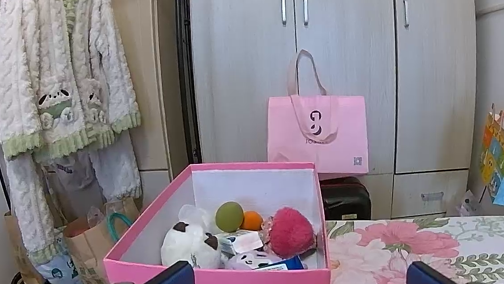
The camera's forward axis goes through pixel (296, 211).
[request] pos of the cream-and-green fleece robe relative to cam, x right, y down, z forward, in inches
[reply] -26.8, -13.7, 29.3
